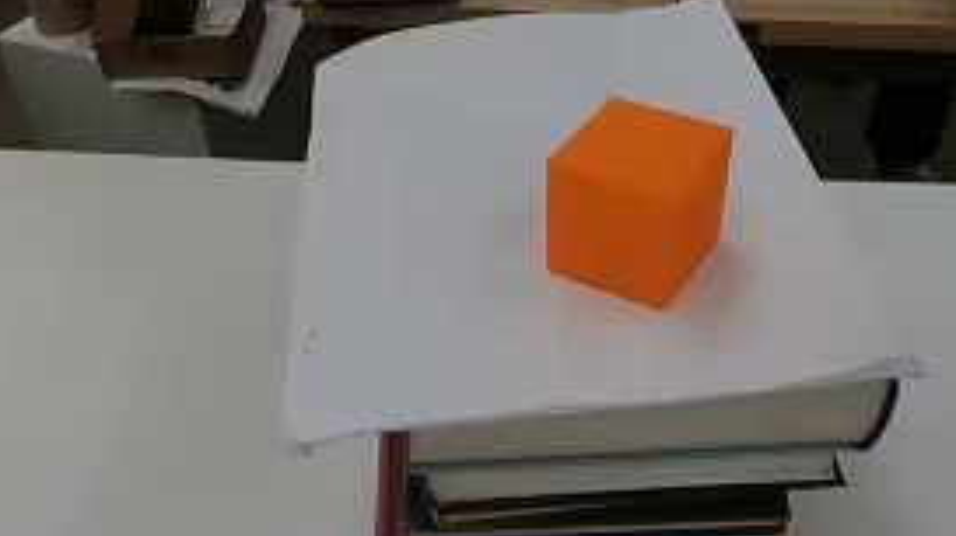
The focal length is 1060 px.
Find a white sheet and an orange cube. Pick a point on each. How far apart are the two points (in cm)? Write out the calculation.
White sheet: at (460, 236), depth ≈ 42.9 cm
Orange cube: at (639, 201), depth ≈ 36.0 cm
Offset across the image ≈ 6.3 cm
Depth offset = 42.9 − 36.0 = 6.9 cm
Distance = √(offset across the image² + depth offset²) = √(6.3² + 6.9²) = 9.3 cm
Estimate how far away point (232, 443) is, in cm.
57.2
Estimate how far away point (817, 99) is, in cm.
217.3
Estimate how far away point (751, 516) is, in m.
0.427
